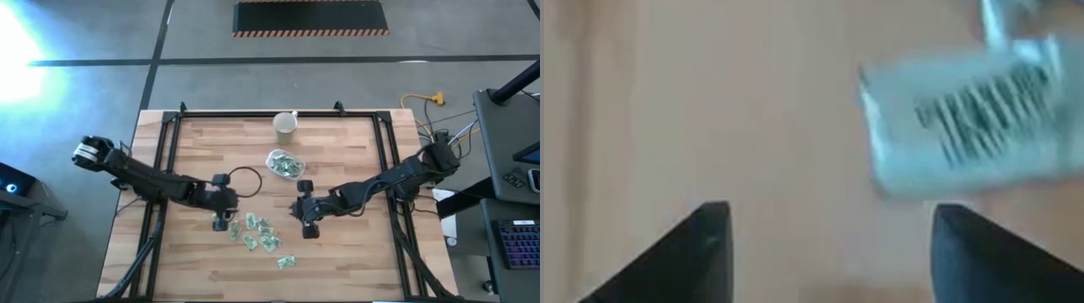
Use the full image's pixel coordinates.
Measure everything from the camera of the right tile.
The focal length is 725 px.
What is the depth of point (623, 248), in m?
0.18
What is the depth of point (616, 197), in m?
0.19
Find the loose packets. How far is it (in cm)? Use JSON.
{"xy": [980, 119], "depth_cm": 18.1}
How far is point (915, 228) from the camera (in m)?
0.18
